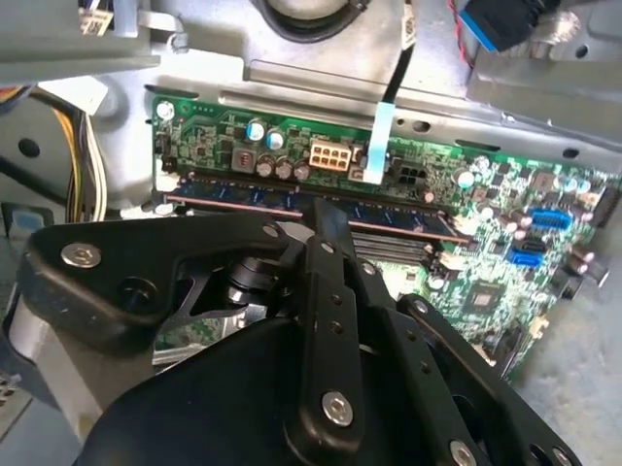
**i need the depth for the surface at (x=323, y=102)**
Around 19 cm.

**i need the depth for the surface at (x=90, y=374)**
Around 6 cm.

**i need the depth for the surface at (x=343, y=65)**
Around 19 cm.

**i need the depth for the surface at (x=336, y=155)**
Around 18 cm.

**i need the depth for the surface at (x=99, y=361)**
Around 6 cm.

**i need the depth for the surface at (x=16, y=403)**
Around 13 cm.

